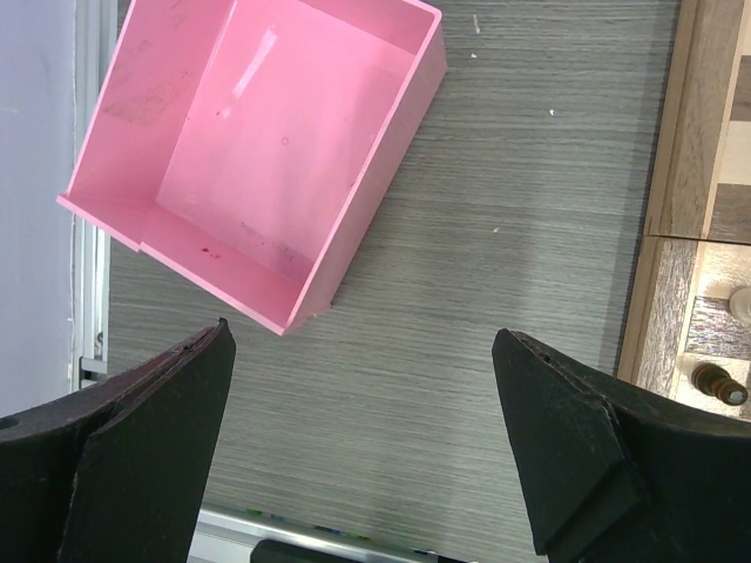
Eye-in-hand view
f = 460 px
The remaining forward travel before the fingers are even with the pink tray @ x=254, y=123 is 18.7 cm.
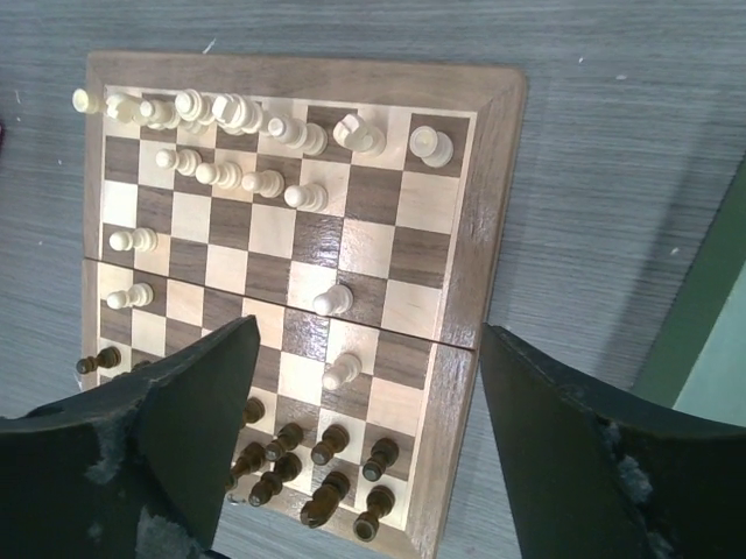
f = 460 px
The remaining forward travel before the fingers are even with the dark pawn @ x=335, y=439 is 1.7 cm.
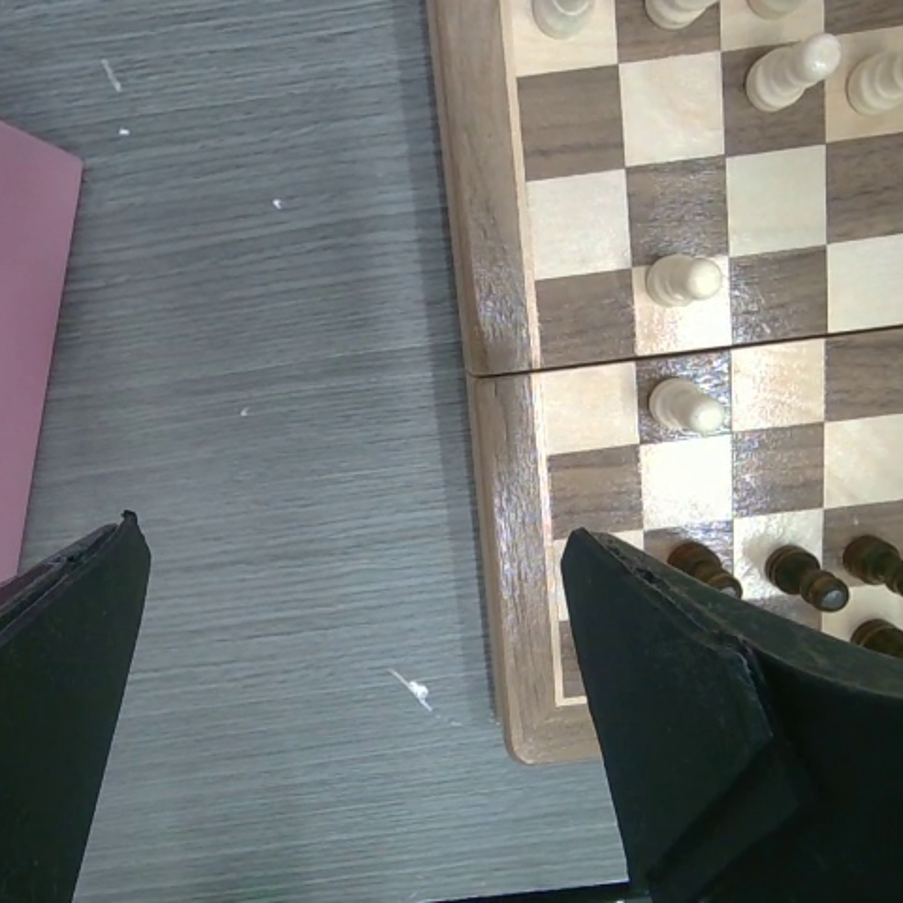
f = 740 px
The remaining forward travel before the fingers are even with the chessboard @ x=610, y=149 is 13.1 cm.
